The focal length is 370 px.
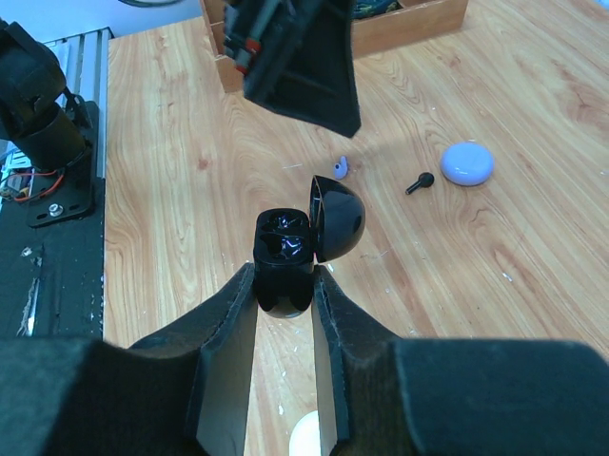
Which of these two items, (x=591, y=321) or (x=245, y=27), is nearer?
(x=245, y=27)

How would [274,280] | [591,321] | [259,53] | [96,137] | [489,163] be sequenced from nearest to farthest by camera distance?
1. [274,280]
2. [259,53]
3. [591,321]
4. [489,163]
5. [96,137]

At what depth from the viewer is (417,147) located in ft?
1.34

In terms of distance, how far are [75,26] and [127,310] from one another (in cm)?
54.4

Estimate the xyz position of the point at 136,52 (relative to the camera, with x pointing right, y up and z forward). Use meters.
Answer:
(-0.260, 0.273, 0.578)

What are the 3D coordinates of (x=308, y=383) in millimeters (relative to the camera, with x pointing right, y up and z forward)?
(5, -122, 286)

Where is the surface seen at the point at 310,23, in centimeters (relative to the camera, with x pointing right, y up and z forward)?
(0.5, 10.3, 18.7)

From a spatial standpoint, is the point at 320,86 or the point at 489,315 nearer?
the point at 320,86

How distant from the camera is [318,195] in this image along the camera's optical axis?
13.1cm

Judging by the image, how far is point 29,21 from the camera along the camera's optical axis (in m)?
0.59

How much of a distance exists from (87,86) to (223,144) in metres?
0.26

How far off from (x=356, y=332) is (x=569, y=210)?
359mm

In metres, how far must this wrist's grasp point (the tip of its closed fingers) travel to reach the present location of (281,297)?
0.03

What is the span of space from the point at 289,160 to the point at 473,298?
0.23m

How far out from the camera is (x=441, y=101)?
446 mm

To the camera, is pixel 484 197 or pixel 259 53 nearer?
pixel 259 53

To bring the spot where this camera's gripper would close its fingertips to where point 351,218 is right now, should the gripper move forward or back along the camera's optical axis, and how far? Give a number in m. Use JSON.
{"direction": "back", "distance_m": 0.025}

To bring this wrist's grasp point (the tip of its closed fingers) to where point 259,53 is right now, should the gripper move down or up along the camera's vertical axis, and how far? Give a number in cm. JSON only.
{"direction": "up", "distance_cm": 11.5}

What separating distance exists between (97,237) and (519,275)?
0.41 m

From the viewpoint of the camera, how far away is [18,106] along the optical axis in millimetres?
344

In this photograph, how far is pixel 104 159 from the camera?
451mm

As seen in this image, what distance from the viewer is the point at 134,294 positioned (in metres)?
0.34

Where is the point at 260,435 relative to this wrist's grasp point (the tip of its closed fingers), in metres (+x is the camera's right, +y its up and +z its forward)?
(-0.024, -0.135, 0.120)

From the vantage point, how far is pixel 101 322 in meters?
0.33

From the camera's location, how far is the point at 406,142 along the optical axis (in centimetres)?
41.4

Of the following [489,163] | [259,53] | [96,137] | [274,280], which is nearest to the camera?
[274,280]

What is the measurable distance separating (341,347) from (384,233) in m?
0.29
